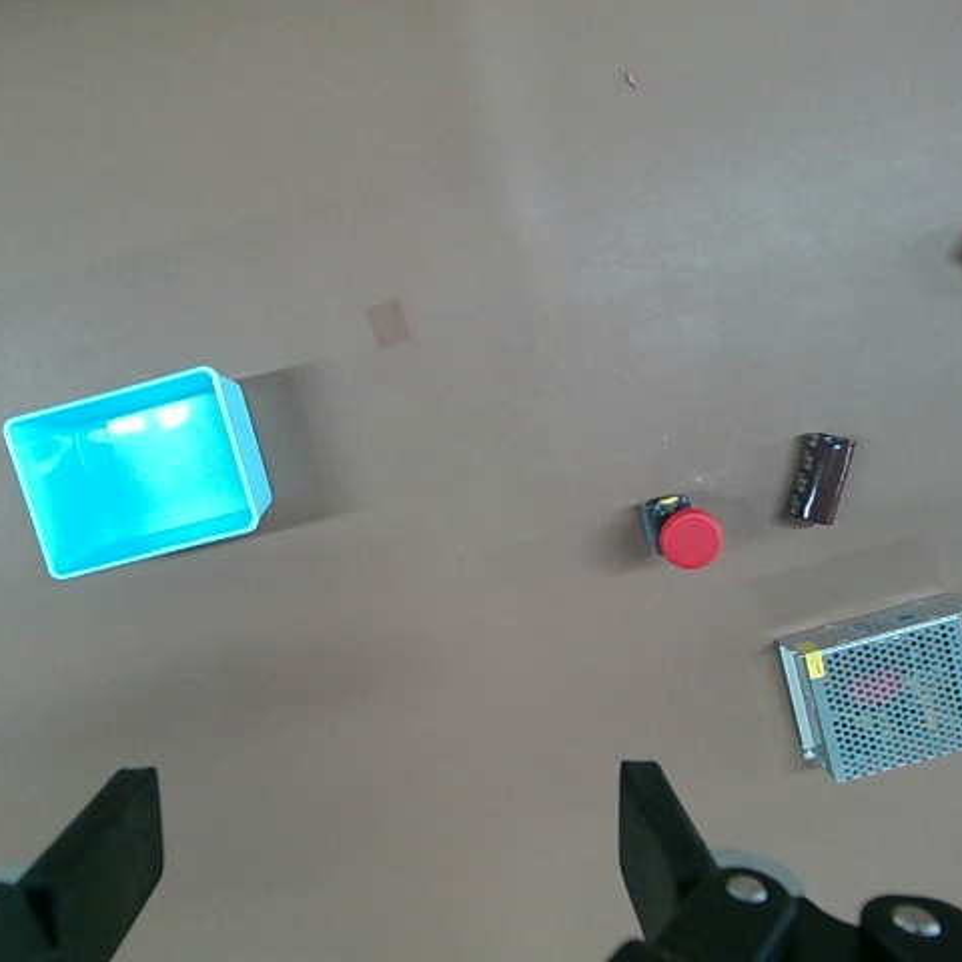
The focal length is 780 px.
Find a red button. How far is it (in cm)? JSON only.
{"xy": [692, 540], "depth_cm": 48.8}
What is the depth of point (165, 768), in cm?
59.4
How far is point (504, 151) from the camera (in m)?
0.530
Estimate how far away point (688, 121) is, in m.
0.524
